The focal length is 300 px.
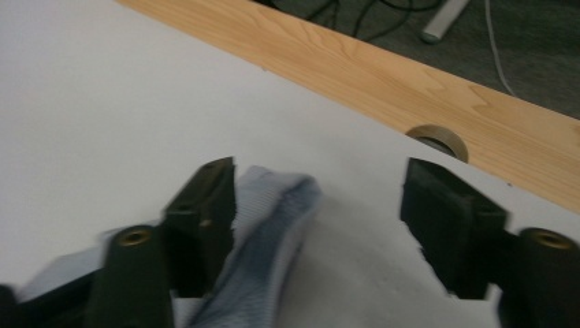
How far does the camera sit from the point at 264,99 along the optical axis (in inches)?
9.59

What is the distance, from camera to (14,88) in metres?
0.274

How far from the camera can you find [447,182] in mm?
80

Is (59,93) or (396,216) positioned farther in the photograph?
(59,93)

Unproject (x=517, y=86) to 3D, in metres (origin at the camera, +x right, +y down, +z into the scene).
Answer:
(0.779, -0.263, 1.007)

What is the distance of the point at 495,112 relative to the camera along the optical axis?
24.4cm

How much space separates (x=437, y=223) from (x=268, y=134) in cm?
16.0

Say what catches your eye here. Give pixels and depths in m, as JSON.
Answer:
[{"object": "garment", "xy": [274, 231], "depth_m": 0.165}]

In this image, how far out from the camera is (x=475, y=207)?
0.068 meters

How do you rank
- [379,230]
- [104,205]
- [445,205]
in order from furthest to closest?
[104,205] → [379,230] → [445,205]

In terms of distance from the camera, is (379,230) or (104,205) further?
(104,205)

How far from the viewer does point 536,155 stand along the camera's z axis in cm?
22.1

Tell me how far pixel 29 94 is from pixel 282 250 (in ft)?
0.911

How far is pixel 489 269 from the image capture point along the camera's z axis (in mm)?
70

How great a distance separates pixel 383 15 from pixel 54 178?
4.379 feet

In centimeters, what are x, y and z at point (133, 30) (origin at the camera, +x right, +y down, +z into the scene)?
(-16.1, -13.7, 30.4)

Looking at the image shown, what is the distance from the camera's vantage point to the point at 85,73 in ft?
0.908

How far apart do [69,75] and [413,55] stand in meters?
1.126
